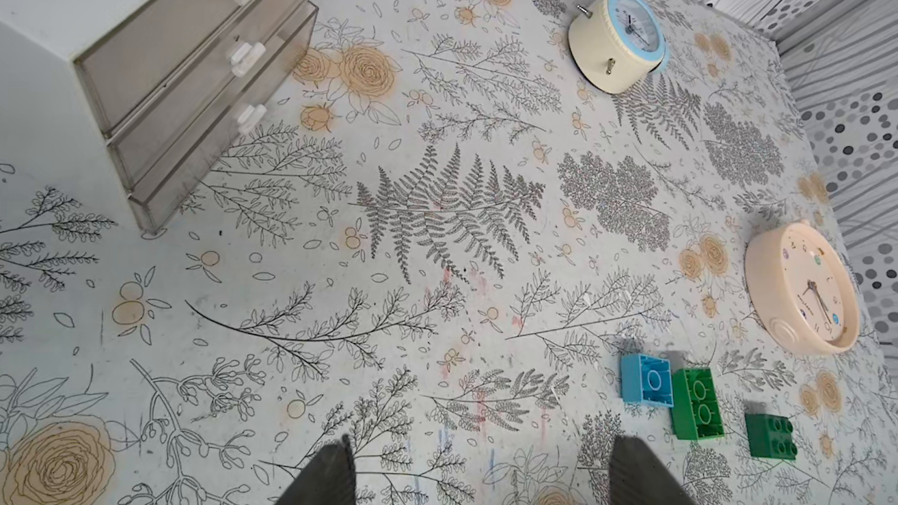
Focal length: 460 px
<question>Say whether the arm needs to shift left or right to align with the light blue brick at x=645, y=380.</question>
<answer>right</answer>
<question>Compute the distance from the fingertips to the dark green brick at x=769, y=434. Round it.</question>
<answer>around 41 centimetres</answer>
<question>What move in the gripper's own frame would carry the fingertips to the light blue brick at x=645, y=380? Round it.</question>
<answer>right: 13 centimetres / down: 18 centimetres / forward: 19 centimetres</answer>
